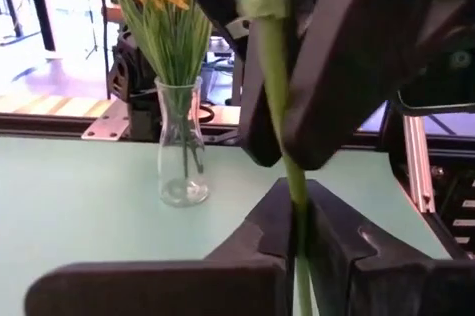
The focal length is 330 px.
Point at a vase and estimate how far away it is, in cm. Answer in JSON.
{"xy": [183, 189], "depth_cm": 35.7}
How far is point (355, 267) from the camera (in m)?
0.06
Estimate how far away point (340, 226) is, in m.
0.07
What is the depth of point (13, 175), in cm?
37.3
